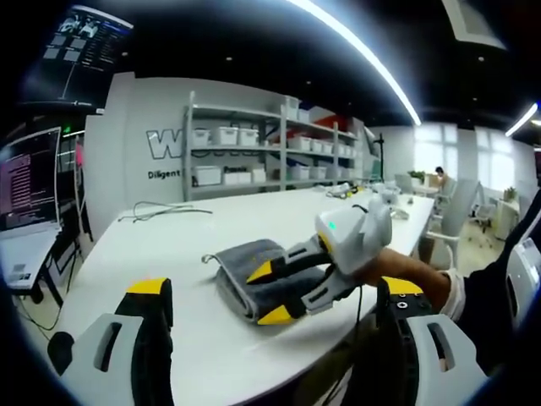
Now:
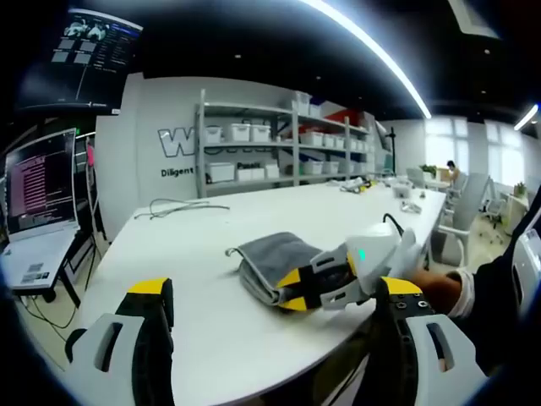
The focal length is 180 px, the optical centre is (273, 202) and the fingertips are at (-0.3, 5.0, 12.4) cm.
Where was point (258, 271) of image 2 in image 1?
[234, 279]
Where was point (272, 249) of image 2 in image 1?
[250, 257]
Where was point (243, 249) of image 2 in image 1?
[221, 256]
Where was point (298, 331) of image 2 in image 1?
[279, 343]
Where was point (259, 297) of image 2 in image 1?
[234, 307]
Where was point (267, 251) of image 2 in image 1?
[245, 259]
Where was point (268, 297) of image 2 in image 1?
[243, 307]
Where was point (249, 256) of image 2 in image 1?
[226, 264]
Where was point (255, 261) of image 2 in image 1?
[232, 269]
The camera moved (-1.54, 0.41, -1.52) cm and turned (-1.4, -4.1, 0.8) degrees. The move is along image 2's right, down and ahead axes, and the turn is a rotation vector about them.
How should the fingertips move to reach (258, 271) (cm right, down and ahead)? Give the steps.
In image 1: (234, 279)
Lens distortion: small
With the camera's turn undone = (234, 279) rotated by (1.4, 4.1, -0.8) degrees = (249, 273)
Shift in x = 249 - 258 = -9 px, too small to triangulate
Estimated depth ~ 30.2 cm
Right of the camera ~ -2.8 cm
Down from the camera ~ 12.1 cm
Offset = (right, down, depth) - fingertips = (-2.8, 12.1, 30.2) - (-0.3, 5.0, 12.4) = (-2.5, 7.1, 17.8) cm
Between the fingers? no
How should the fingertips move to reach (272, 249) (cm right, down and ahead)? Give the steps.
In image 1: (250, 257)
Lens distortion: small
With the camera's turn undone = (250, 257) rotated by (1.4, 4.1, -0.8) degrees = (264, 252)
Shift in x = 264 - 272 = -8 px, too small to triangulate
Estimated depth ~ 37.0 cm
Right of the camera ~ -0.3 cm
Down from the camera ~ 9.9 cm
Offset = (right, down, depth) - fingertips = (-0.3, 9.9, 37.0) - (-0.3, 5.0, 12.4) = (0.0, 4.9, 24.6) cm
Between the fingers? no
